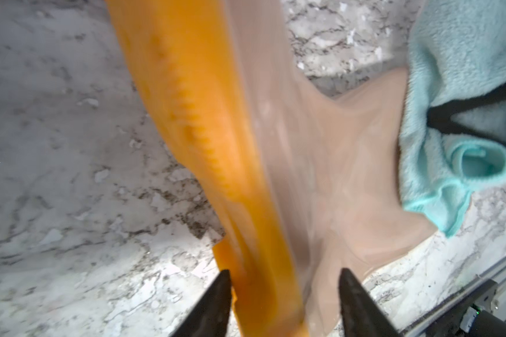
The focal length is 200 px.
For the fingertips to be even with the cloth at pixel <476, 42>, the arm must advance 89 mm.
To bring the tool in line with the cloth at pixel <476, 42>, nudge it right.
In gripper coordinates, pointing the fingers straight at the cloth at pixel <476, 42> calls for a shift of 130 mm to the right and 98 mm up.
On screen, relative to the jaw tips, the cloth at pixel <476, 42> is higher.
